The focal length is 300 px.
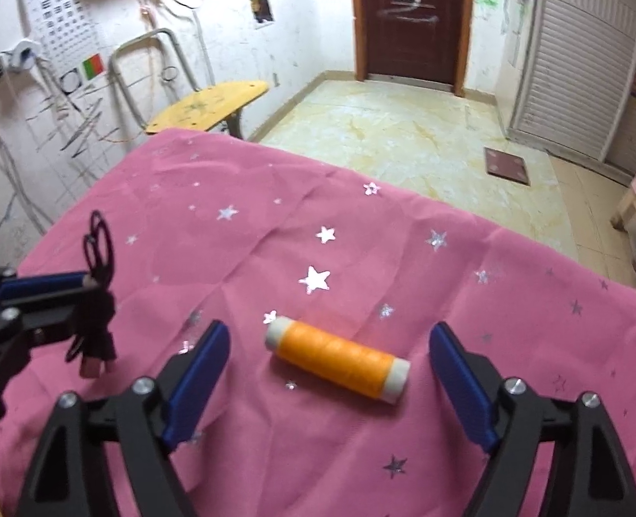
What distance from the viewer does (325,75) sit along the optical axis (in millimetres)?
2188

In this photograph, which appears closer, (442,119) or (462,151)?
(462,151)

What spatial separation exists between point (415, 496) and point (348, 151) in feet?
5.11

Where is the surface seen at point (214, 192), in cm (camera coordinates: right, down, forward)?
(-7.1, -4.5, 19.1)

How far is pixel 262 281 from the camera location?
14.5cm

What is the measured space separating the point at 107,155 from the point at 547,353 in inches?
44.45

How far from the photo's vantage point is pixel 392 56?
1909 mm

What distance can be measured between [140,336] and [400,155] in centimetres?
151.1

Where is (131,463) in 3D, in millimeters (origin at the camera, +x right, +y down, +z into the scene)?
(-41, 45, 43)

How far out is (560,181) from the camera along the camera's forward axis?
1.23 m

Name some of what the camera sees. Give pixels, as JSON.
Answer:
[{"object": "orange thread spool", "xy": [337, 358]}]

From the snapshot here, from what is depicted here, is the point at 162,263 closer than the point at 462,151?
Yes

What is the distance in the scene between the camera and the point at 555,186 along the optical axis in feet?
3.96

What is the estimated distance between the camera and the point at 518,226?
1.08 meters

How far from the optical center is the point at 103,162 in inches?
30.01

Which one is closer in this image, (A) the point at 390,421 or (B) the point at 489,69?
(A) the point at 390,421

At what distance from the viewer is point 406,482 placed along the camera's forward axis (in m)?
0.09

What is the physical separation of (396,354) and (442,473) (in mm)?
56
